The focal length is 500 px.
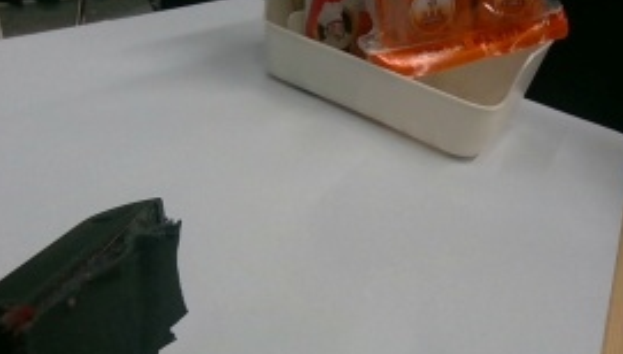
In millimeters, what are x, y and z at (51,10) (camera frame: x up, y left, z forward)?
(691, 1073, 2235)

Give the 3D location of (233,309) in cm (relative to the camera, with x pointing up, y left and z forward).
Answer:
(-6.3, 3.6, 23.8)

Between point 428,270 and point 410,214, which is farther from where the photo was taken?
point 410,214

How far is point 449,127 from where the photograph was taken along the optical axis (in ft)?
1.250

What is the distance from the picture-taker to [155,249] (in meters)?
0.079

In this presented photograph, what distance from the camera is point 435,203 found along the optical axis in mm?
340

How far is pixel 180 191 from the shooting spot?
30.8cm

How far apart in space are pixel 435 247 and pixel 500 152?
0.162 m

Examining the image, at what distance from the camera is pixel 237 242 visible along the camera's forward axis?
278mm

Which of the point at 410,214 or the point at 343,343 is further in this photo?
the point at 410,214

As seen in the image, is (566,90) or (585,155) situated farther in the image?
(566,90)

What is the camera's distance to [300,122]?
407 mm

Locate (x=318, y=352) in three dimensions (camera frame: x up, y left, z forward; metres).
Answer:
(-0.080, -0.003, 0.223)

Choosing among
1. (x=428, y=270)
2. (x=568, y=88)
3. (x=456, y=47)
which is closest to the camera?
(x=428, y=270)

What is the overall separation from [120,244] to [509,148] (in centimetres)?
41.0

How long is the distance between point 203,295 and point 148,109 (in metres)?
0.192

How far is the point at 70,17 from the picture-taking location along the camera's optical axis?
2.205m

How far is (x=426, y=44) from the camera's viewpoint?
390 millimetres

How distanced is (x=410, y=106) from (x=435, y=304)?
0.182 metres

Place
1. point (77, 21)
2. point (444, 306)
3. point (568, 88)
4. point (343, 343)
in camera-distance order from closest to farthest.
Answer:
1. point (343, 343)
2. point (444, 306)
3. point (568, 88)
4. point (77, 21)

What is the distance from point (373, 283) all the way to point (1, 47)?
36.6cm

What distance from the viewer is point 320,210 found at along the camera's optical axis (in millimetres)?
314

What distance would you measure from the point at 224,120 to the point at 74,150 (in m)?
0.106
